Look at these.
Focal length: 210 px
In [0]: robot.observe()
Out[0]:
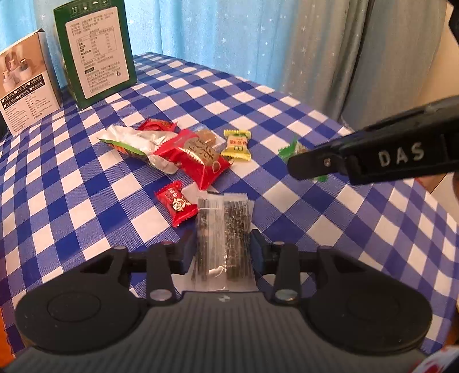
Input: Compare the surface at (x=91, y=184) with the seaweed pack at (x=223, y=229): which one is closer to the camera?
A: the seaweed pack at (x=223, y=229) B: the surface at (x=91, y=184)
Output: A: the seaweed pack at (x=223, y=229)
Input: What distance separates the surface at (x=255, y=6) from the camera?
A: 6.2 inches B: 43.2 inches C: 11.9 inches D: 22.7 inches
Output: D: 22.7 inches
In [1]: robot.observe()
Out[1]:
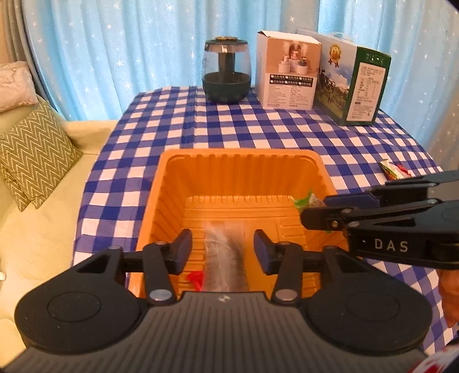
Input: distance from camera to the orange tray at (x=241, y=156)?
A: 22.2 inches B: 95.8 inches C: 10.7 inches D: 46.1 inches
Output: C: 10.7 inches
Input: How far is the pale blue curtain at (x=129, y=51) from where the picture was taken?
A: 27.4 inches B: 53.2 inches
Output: A: 27.4 inches
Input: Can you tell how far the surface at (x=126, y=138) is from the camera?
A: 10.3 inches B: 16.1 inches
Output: B: 16.1 inches
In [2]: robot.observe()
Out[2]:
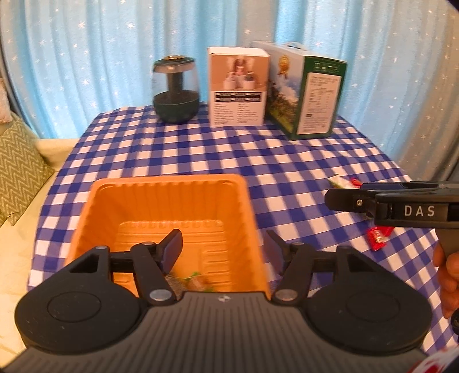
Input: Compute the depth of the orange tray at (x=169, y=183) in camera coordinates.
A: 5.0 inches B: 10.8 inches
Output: B: 10.8 inches
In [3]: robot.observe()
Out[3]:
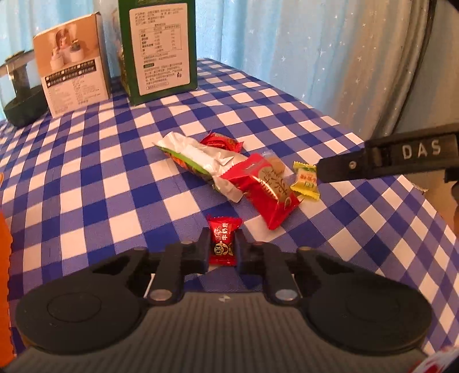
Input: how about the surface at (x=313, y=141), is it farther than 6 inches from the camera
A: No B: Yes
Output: B: Yes
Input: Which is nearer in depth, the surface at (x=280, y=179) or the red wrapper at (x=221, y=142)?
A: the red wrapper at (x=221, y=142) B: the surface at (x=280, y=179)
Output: B: the surface at (x=280, y=179)
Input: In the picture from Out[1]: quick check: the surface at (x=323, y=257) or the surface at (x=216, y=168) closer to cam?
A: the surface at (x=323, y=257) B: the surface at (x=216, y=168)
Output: A: the surface at (x=323, y=257)
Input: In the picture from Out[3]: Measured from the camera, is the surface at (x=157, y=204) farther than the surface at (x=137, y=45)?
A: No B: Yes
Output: A: No
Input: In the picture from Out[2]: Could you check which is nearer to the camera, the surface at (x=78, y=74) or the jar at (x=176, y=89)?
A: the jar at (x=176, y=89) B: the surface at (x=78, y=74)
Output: A: the jar at (x=176, y=89)
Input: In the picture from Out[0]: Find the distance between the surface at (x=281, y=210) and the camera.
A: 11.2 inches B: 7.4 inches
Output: B: 7.4 inches
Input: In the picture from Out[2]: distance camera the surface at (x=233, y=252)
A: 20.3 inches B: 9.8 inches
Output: B: 9.8 inches
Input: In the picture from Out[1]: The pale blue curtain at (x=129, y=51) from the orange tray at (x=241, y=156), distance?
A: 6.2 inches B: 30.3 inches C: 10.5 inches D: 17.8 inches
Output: B: 30.3 inches
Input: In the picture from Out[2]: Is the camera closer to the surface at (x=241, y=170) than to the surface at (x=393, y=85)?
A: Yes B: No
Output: A: Yes
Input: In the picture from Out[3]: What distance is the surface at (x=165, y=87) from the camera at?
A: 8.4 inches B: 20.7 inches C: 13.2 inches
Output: C: 13.2 inches
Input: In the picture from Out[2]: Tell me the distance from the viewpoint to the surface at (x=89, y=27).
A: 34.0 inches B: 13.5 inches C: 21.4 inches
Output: C: 21.4 inches
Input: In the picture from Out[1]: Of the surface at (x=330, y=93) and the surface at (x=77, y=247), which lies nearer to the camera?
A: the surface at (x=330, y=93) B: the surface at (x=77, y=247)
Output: B: the surface at (x=77, y=247)
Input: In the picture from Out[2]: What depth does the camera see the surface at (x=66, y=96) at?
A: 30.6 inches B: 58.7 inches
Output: A: 30.6 inches
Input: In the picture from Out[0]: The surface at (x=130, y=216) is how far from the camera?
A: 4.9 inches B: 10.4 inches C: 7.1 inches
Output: C: 7.1 inches
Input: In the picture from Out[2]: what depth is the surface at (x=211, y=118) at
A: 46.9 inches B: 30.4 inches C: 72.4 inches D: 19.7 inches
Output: D: 19.7 inches
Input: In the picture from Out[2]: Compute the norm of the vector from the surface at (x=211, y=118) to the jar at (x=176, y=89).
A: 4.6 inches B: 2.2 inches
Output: A: 4.6 inches
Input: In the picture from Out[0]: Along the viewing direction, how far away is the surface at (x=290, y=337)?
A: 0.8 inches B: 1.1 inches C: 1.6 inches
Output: C: 1.6 inches
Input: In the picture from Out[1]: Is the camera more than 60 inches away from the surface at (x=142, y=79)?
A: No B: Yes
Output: A: No
